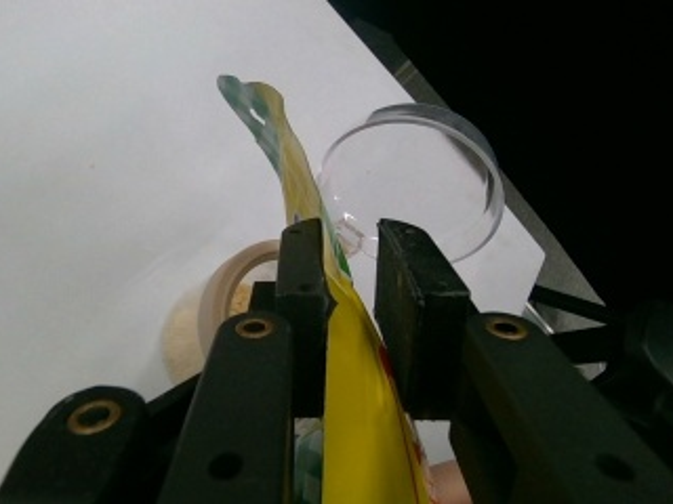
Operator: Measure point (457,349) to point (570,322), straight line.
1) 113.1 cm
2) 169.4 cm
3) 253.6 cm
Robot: 2) 169.4 cm
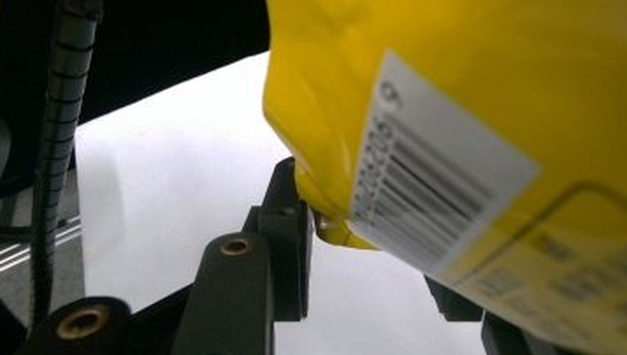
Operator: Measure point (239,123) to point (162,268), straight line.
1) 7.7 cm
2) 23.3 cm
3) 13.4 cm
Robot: 3) 13.4 cm
